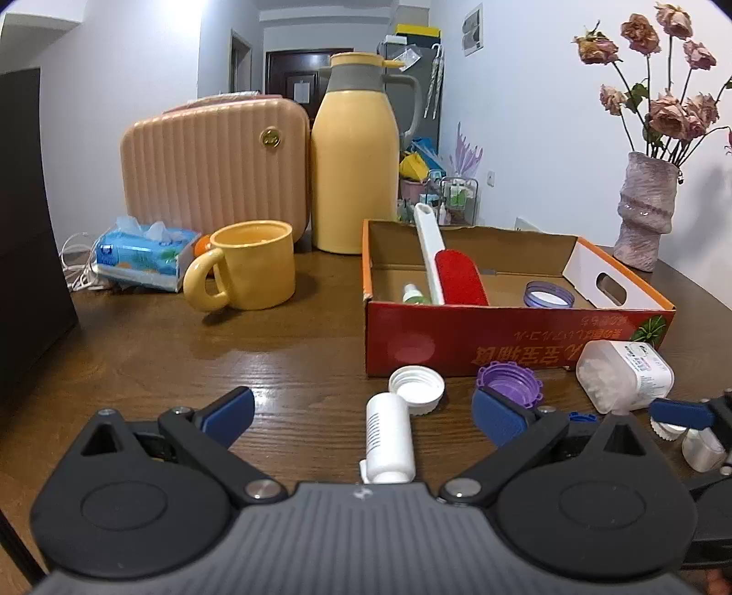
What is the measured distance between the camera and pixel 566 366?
277 mm

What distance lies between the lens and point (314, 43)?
3.552m

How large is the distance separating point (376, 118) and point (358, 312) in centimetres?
29.1

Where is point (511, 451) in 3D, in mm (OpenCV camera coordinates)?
(36, 36, 73)

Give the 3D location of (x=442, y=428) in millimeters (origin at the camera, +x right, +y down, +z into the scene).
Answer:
(56, 88, 230)

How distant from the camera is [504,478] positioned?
62 millimetres

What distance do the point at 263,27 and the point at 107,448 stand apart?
5188mm

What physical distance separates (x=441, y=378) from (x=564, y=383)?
4.84 inches

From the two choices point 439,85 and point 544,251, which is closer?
point 544,251

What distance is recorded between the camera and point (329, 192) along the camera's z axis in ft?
1.586

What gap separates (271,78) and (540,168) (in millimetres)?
4076

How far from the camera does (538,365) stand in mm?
272

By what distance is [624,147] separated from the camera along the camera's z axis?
2.472ft

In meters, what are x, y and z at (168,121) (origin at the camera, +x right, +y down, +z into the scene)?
(-0.289, -0.272, 0.389)

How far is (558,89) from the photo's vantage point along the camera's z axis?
103.0cm

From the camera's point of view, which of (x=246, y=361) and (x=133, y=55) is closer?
(x=246, y=361)

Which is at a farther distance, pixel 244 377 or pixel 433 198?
pixel 433 198

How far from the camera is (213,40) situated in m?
2.076

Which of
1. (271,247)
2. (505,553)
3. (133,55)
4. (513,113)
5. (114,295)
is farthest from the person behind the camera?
(133,55)

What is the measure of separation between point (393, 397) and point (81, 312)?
0.424m

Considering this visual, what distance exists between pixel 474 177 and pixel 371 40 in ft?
10.415

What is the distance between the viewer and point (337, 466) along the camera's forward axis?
20.1cm

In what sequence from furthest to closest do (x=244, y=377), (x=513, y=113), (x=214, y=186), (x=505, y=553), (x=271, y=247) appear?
(x=513, y=113) → (x=214, y=186) → (x=271, y=247) → (x=244, y=377) → (x=505, y=553)
